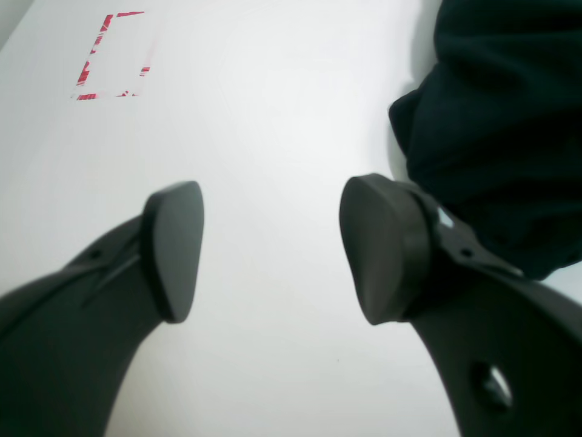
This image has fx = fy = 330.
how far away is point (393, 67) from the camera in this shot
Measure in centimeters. 30.3 cm.
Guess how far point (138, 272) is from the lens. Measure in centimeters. Maybe 7.9 cm.
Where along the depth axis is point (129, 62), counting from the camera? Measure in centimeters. Maybe 38.2 cm.
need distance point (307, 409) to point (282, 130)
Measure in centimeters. Roughly 21.4 cm in a straight line.
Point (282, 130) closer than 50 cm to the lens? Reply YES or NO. YES
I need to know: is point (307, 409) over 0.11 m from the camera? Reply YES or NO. YES
